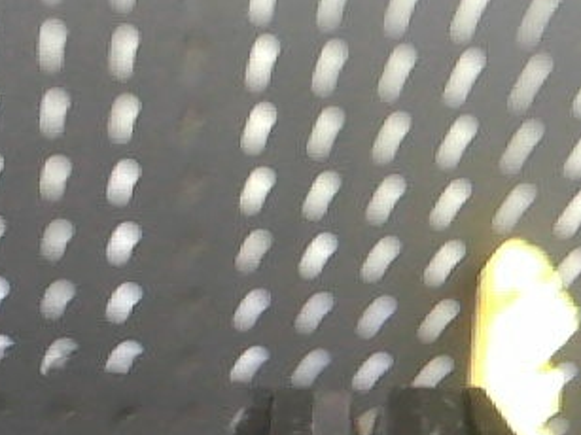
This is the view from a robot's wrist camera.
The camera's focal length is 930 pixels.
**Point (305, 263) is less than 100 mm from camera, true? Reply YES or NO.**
NO

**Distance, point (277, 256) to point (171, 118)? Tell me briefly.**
It comes to 43 mm.

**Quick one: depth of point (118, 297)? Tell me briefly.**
Somewhere near 242 mm.

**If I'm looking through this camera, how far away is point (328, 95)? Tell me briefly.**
Its depth is about 224 mm.

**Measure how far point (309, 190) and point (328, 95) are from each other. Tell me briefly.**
Best guess: 24 mm.

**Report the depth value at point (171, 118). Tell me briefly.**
227 mm, roughly.

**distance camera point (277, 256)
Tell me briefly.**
Roughly 237 mm.

